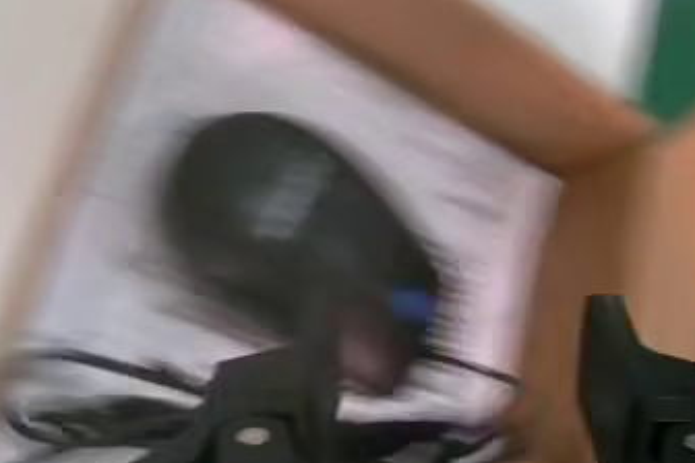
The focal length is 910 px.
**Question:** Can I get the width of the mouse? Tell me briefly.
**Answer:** Probably around 2.5 inches.

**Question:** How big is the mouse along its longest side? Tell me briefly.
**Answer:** Best guess, 4.2 inches.

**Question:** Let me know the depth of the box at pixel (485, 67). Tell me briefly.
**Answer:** 12.7 inches from the camera.

